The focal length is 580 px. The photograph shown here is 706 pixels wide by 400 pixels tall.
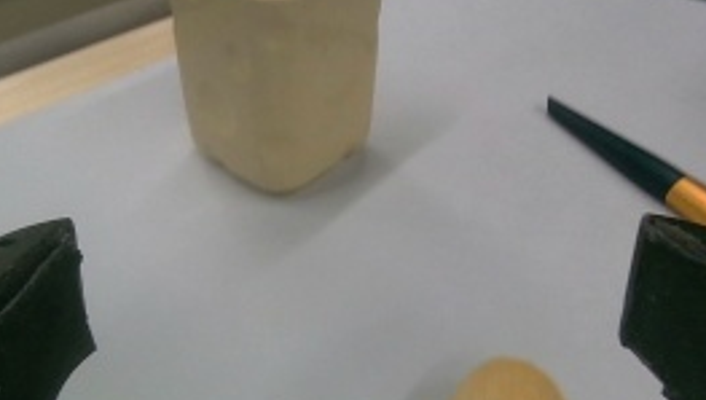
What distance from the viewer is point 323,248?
0.27 m

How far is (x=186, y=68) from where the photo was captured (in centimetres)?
27.6

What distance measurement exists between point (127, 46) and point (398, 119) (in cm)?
24.9

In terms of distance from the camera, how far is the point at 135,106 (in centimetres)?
35.6

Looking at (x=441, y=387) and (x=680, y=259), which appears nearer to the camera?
(x=680, y=259)

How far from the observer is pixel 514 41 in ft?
1.46

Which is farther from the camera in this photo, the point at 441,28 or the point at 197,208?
the point at 441,28

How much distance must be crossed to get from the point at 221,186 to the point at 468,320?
141 mm

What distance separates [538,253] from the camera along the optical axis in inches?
10.93

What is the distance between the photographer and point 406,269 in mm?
265

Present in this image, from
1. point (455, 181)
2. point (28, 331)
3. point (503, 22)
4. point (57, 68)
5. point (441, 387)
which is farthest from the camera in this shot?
point (503, 22)

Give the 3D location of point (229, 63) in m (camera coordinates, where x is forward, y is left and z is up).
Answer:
(0.252, 0.054, 0.060)

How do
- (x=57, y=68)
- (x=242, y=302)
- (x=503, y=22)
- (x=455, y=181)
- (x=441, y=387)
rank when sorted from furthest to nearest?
(x=503, y=22) > (x=57, y=68) > (x=455, y=181) > (x=242, y=302) > (x=441, y=387)

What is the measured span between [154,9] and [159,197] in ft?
4.93

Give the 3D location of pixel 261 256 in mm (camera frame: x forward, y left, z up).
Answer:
(266, 42, -26)

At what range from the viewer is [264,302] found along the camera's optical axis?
24.6 centimetres

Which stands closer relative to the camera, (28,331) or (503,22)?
(28,331)

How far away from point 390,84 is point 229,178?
5.45 inches

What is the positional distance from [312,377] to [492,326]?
0.08m

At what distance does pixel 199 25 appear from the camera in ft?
0.83

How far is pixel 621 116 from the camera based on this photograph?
37.3 centimetres

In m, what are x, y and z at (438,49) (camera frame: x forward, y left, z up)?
(0.430, -0.061, 0.109)

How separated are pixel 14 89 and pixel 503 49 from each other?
359 mm
